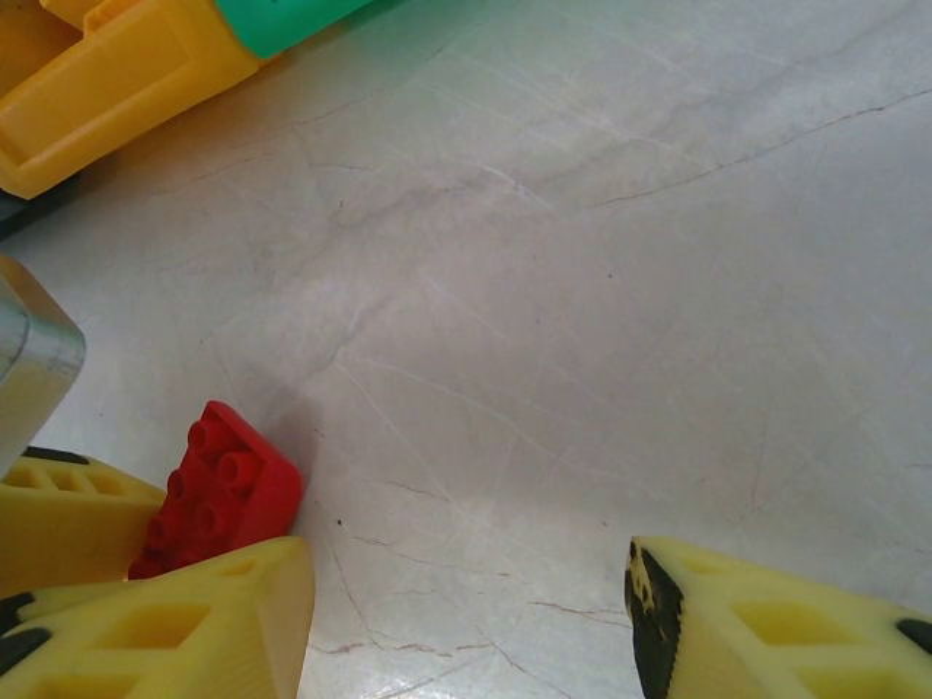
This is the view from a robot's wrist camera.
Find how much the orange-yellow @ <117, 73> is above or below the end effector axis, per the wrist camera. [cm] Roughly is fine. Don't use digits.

seven centimetres up

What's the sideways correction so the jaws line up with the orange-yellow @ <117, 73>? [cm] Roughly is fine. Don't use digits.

eleven centimetres to the left

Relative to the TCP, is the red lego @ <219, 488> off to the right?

no

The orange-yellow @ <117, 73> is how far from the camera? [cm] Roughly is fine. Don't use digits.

seventeen centimetres

